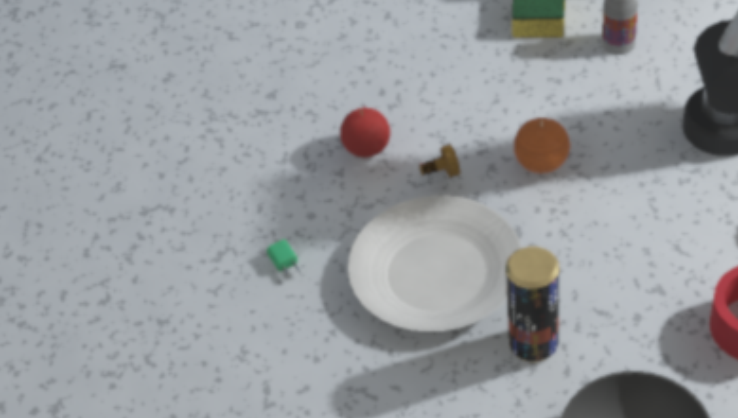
> What's the camera depth reading for the spot at <667, 127>? No need to be exact.
Maybe 1.5 m.
> Is the spot at <277, 80> more than 0.69 m from where the picture was taken? Yes or no?
yes
> From the spot at <515, 12>, how far is the spot at <445, 121>? No need to be exact.
About 0.2 m.
> What depth would a depth sensor at the camera report for the spot at <245, 227>? No need to be exact.
Roughly 1.5 m.
